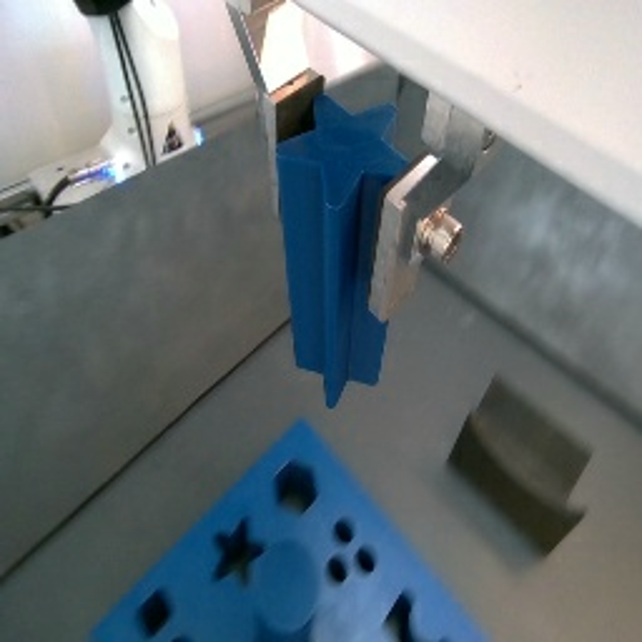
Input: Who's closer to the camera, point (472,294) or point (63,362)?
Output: point (63,362)
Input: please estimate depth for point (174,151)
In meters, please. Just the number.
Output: 0.598
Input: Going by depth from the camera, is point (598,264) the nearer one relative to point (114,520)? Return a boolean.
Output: False
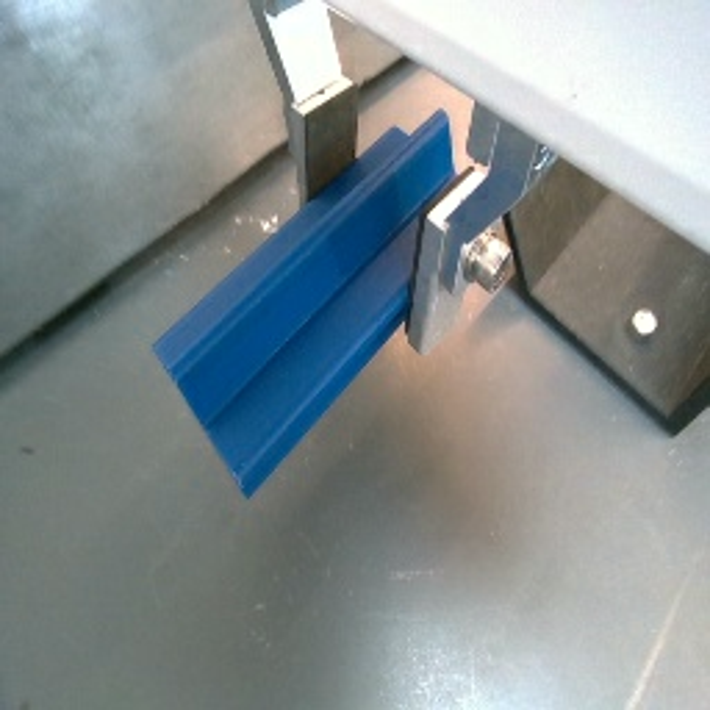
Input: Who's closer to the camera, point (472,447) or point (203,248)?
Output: point (472,447)
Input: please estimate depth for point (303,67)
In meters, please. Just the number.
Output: 0.136
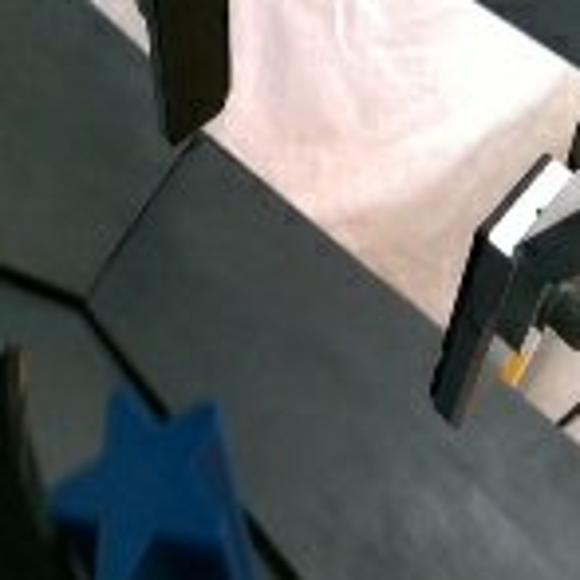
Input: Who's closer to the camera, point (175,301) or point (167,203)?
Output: point (175,301)
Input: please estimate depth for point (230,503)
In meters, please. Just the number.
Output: 0.164
